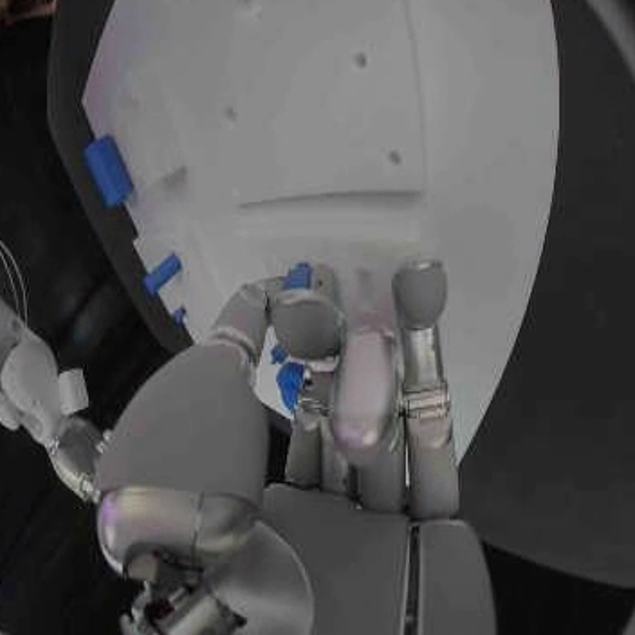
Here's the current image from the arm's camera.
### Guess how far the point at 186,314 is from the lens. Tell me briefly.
The range from the camera to the point at 186,314 is 10.6 in.

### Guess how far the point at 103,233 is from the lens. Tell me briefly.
The range from the camera to the point at 103,233 is 12.1 in.

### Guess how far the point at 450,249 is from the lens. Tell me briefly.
The range from the camera to the point at 450,249 is 4.2 in.

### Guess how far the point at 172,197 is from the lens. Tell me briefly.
The range from the camera to the point at 172,197 is 7.1 in.

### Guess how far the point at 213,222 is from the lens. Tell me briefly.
The range from the camera to the point at 213,222 is 6.8 in.

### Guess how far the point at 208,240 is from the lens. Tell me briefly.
The range from the camera to the point at 208,240 is 7.3 in.

